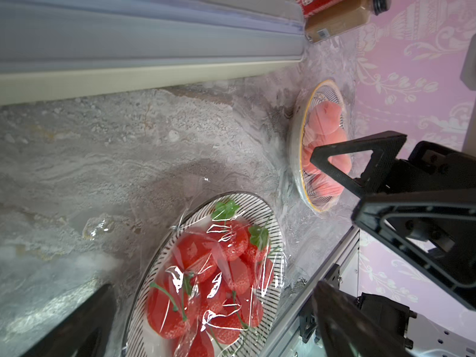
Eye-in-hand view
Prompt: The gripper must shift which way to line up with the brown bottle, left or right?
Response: Right

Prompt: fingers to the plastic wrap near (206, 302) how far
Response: 10 cm

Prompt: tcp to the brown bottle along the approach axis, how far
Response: 30 cm

